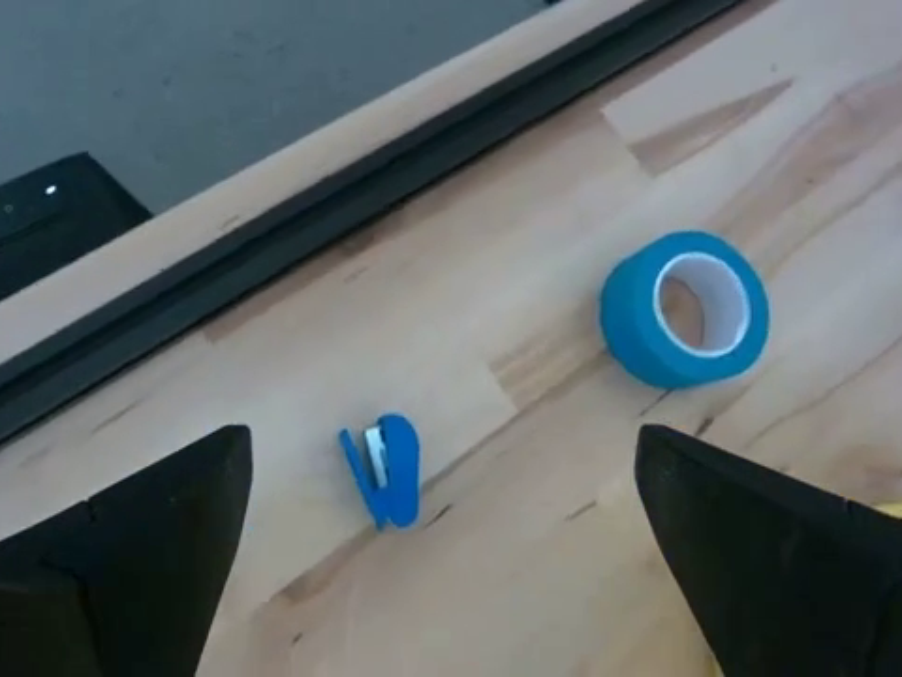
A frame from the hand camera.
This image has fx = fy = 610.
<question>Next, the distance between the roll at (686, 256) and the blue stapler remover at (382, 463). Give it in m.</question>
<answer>~0.14 m</answer>
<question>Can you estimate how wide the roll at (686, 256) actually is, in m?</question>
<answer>~0.07 m</answer>
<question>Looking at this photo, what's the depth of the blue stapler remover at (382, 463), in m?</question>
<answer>~0.21 m</answer>
